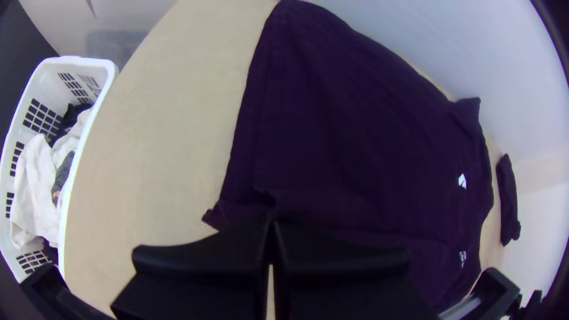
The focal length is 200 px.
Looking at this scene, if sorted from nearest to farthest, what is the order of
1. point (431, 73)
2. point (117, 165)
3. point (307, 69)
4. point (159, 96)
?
point (117, 165) < point (159, 96) < point (307, 69) < point (431, 73)

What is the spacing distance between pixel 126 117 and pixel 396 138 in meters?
0.38

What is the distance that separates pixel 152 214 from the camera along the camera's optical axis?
0.21 meters

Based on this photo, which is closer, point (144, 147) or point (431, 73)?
point (144, 147)

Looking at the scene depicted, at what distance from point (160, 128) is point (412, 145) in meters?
0.36

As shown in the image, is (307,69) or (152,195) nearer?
(152,195)

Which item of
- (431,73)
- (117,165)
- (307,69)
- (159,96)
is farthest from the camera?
(431,73)

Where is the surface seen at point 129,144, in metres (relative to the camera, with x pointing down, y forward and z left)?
(-0.025, 0.217, 0.180)

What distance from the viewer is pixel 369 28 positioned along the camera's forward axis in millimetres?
316

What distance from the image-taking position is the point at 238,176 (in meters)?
0.22

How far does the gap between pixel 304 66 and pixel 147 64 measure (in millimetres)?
235

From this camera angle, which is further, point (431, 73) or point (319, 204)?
point (431, 73)

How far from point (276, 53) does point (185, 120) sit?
0.16 metres

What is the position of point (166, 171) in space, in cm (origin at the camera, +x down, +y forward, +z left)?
(0.9, 21.8, 12.2)

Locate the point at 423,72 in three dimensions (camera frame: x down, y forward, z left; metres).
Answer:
(-0.209, 0.333, -0.349)

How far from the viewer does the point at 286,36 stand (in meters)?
0.27

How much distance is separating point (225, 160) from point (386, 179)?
20.7cm

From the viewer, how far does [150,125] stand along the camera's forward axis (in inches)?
8.87

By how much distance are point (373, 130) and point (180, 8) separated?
0.40m

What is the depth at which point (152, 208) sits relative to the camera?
20.7 centimetres

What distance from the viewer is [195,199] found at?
8.55 inches

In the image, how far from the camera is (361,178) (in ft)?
0.77

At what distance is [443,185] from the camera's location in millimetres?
256
